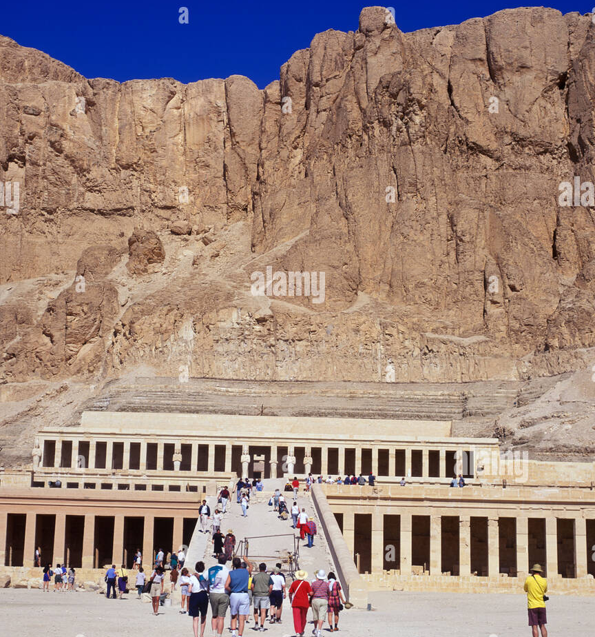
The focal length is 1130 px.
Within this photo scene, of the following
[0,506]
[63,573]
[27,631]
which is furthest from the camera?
[0,506]

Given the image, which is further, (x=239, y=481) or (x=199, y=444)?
(x=199, y=444)

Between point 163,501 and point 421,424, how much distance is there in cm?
3221

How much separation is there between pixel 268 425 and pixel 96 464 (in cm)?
1182

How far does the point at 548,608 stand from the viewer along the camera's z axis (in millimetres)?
30740

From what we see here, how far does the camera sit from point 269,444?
70559 millimetres

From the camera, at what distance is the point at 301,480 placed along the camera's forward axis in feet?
177

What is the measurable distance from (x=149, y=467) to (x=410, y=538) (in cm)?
2982

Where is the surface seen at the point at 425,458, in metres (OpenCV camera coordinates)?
(7.84, 8.51, 69.02)

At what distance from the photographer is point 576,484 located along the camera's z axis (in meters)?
58.6

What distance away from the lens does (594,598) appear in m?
36.3

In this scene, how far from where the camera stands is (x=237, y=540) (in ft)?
116

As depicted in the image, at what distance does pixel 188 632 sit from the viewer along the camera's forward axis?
909 inches

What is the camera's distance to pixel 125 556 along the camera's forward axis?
51.9 m

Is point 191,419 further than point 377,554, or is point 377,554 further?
point 191,419

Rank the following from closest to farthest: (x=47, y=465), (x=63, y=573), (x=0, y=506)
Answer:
(x=63, y=573), (x=0, y=506), (x=47, y=465)

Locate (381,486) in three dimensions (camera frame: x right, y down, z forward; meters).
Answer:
(3.78, 7.58, 51.11)

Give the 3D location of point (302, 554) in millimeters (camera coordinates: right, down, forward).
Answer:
(147, 6749, 32323)

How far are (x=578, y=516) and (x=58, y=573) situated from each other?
20066mm

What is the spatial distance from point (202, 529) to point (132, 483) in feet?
78.7

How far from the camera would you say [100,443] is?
7091 centimetres

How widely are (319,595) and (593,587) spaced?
1733 centimetres

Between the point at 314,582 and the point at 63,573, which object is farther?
the point at 63,573
